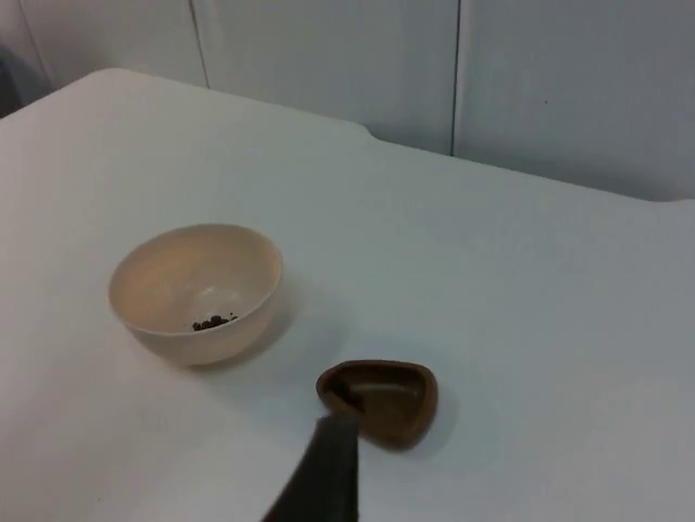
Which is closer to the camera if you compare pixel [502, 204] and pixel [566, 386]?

Pixel [566, 386]

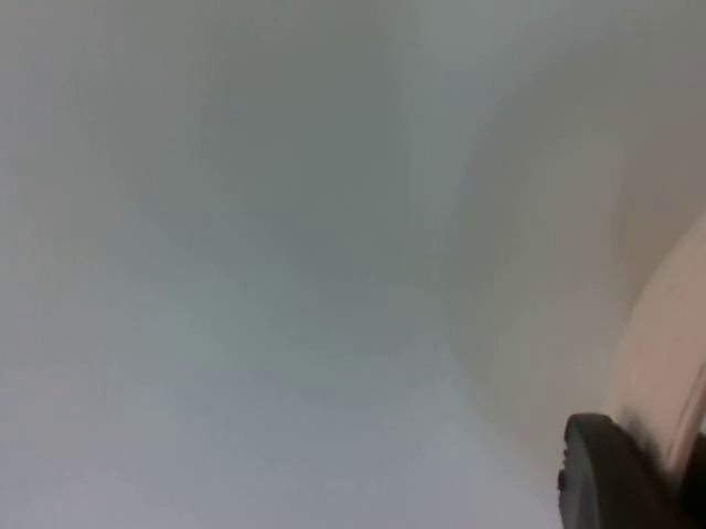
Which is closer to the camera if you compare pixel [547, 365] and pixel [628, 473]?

Pixel [628, 473]

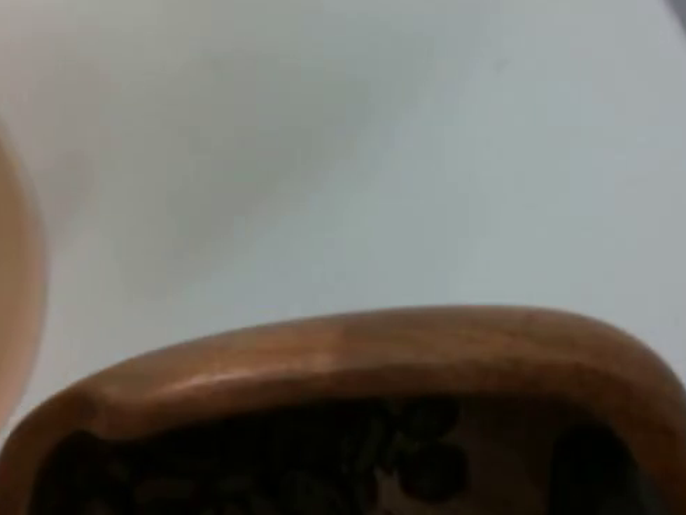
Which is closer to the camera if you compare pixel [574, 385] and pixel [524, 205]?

Pixel [574, 385]

